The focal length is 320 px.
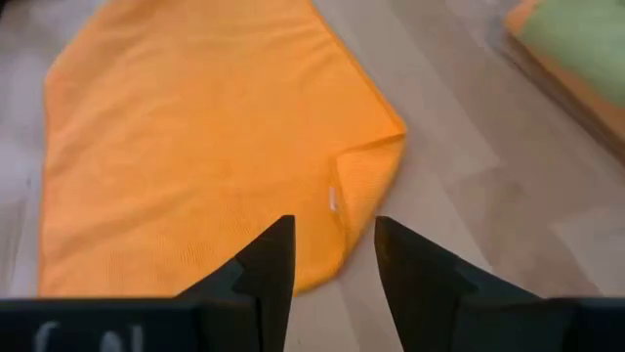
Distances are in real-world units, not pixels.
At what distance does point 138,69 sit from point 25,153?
5.29 inches

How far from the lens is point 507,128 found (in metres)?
0.237

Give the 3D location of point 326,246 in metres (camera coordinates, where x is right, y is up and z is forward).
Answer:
(0.009, -0.047, 0.216)

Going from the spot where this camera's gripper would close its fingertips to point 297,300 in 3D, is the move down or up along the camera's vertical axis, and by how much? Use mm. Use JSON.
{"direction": "down", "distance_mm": 61}

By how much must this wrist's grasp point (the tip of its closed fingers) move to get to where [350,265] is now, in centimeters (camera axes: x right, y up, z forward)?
(1.4, -3.9, 9.9)

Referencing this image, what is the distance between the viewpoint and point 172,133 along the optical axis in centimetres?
28.8

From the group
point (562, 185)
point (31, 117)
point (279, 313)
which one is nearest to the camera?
point (279, 313)

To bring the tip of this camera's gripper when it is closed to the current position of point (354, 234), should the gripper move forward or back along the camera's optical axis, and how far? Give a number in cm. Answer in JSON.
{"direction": "forward", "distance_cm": 10.2}

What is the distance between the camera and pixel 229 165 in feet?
0.860

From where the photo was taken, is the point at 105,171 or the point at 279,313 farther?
the point at 105,171

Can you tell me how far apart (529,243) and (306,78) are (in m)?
0.218

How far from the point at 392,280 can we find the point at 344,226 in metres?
0.127

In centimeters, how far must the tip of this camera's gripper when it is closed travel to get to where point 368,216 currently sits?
11.3

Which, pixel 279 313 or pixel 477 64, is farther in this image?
pixel 477 64

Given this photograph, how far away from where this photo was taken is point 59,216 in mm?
265

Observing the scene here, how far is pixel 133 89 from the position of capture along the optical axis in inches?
12.84

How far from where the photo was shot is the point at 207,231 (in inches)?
9.33

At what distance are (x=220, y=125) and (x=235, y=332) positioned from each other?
0.850ft

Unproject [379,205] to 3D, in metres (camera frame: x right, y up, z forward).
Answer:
(0.047, -0.020, 0.225)

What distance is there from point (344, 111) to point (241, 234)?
0.130 metres

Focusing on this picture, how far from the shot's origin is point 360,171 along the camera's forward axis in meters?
0.230

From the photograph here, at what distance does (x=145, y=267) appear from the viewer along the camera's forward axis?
23.1 cm

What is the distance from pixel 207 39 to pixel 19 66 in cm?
24.1

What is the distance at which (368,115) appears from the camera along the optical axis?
0.858ft

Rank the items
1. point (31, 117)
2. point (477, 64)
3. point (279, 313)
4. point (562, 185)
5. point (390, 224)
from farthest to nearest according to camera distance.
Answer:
point (31, 117) > point (477, 64) > point (562, 185) > point (390, 224) > point (279, 313)

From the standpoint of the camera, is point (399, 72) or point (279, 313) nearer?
point (279, 313)

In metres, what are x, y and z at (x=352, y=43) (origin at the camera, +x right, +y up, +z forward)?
(0.038, 0.130, 0.308)
